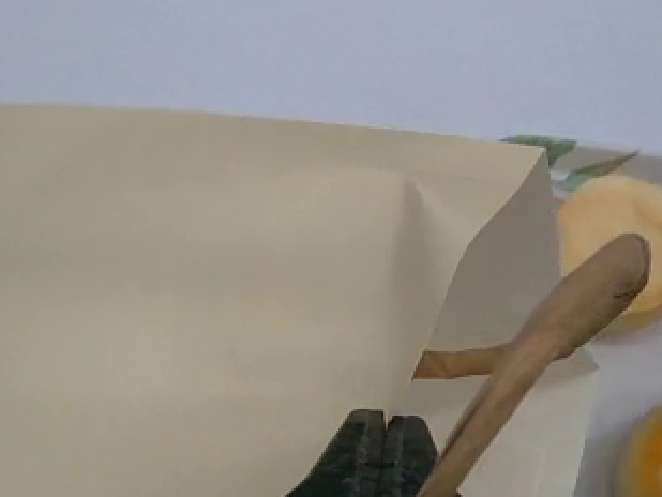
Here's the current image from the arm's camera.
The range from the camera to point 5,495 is 26 cm.
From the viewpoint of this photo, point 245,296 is 27 cm away.
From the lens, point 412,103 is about 48 cm away.
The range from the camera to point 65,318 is 28 cm.
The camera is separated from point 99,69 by 46 cm.
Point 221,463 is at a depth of 26 cm.
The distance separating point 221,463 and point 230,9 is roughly 31 cm.
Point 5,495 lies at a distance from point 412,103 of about 31 cm.
